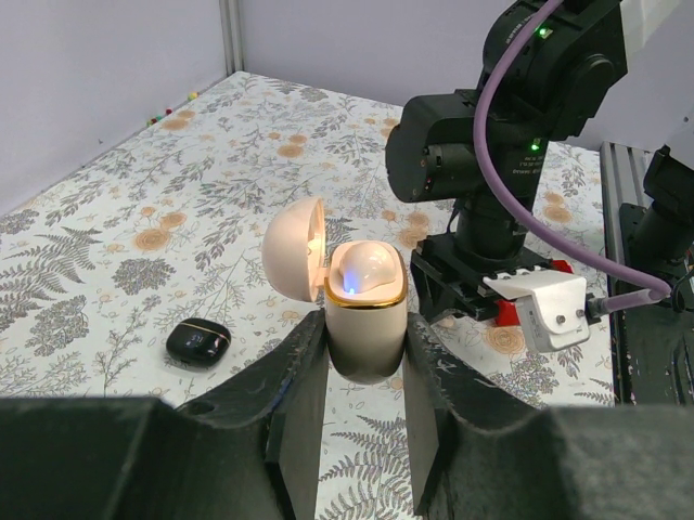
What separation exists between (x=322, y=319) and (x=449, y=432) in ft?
0.250

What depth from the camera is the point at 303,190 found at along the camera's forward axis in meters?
0.648

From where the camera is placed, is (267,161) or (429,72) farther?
(429,72)

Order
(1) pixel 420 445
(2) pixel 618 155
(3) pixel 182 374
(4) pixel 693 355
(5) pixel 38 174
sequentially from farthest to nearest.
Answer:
(2) pixel 618 155
(5) pixel 38 174
(4) pixel 693 355
(3) pixel 182 374
(1) pixel 420 445

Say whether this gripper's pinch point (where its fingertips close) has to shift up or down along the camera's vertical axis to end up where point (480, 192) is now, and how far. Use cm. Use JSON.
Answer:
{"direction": "up", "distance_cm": 7.0}

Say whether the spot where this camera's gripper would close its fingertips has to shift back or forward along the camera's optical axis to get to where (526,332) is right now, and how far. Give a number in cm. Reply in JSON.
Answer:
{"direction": "forward", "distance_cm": 17.9}

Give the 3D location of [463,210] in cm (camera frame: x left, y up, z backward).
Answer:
(-9.3, 3.9, -36.8)

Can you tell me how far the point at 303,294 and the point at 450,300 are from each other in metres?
0.300

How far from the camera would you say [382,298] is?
11.8 centimetres

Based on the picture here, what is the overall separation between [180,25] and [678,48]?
2.649 ft

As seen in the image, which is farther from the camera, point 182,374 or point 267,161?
point 267,161

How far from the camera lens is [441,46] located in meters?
0.816

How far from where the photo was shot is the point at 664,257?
0.549 m

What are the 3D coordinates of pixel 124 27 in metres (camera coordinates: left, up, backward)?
(0.323, 0.338, -0.693)

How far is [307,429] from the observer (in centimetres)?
10.0

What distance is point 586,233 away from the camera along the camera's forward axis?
0.612 meters

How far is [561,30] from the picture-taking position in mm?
284

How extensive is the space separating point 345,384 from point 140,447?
39.8cm

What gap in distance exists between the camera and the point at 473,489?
54 millimetres

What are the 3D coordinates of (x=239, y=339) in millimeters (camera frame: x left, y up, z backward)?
(103, -77, -454)

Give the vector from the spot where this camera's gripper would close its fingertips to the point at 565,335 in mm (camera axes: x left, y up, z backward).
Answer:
(-146, -32, -165)

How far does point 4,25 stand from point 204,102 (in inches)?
12.81

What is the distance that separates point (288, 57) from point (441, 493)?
97.7 centimetres

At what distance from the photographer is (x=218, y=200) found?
2.032 feet

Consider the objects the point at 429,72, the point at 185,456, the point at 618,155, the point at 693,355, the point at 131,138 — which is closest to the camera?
the point at 185,456

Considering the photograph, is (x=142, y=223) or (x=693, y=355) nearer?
(x=693, y=355)

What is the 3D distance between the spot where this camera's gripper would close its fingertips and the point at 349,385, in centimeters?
28.7
